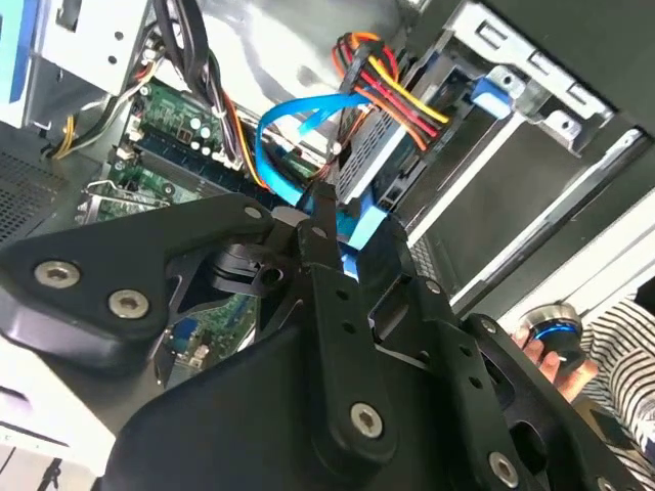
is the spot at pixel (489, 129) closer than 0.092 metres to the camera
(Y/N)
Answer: N
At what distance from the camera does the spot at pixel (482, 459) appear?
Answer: 0.066 metres
